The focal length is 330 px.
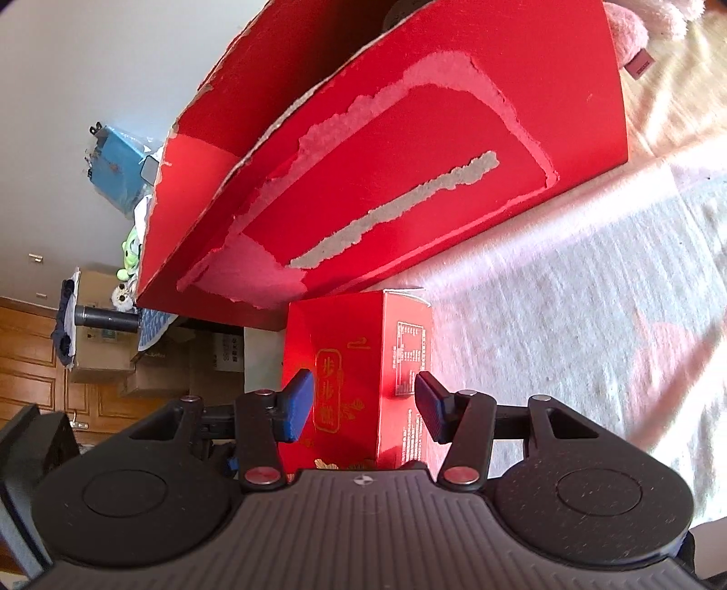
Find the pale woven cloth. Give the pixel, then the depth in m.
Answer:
[567,318], 0.132 m

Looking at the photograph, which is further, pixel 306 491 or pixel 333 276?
pixel 333 276

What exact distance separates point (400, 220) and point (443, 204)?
21 millimetres

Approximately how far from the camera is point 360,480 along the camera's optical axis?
0.06 m

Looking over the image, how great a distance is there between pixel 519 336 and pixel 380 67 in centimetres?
12.8

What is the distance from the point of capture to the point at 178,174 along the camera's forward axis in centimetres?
24.0

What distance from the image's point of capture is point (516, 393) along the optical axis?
143 millimetres

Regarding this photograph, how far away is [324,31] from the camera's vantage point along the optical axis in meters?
0.20

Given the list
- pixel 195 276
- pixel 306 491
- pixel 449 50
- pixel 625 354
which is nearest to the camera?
pixel 306 491

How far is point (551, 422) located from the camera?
75 mm

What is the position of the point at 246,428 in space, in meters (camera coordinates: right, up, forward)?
(-0.028, -0.033, 0.072)

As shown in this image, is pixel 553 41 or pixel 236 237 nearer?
pixel 553 41

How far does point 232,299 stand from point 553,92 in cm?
19.8

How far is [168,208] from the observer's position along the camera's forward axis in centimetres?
22.2

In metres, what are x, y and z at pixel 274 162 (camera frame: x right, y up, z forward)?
(-0.030, 0.043, 0.105)

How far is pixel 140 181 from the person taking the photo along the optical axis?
652 millimetres

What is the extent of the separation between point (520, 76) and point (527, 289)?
3.85 inches

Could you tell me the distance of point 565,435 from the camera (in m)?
0.07
